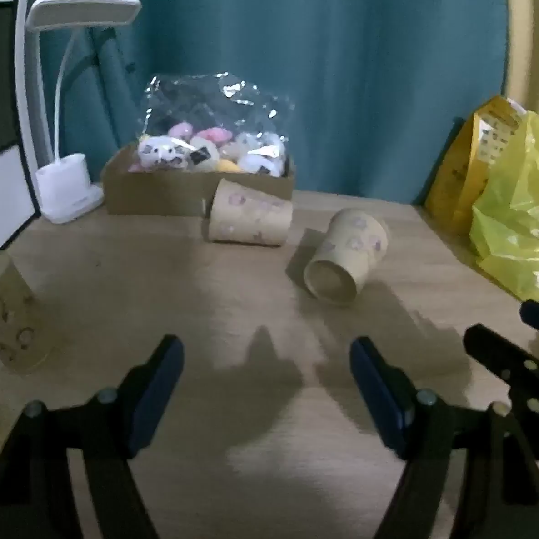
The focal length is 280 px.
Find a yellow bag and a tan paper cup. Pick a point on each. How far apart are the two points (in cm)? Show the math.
Yellow bag: at (481, 138), depth ≈ 30.0 cm
Tan paper cup: at (352, 247), depth ≈ 23.4 cm
Gap in the image plane ≈ 32.3 cm
Depth gap = 30.0 − 23.4 = 6.6 cm
Straight-line distance = √(gap in the image plane² + depth gap²) = √(32.3² + 6.6²) = 33.0 cm
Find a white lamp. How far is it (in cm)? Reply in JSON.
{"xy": [67, 192], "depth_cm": 33.5}
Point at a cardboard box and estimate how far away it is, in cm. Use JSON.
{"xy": [158, 192], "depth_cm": 32.6}
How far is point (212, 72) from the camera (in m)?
0.321
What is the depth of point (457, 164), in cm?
35.4
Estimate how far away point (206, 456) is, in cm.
14.5
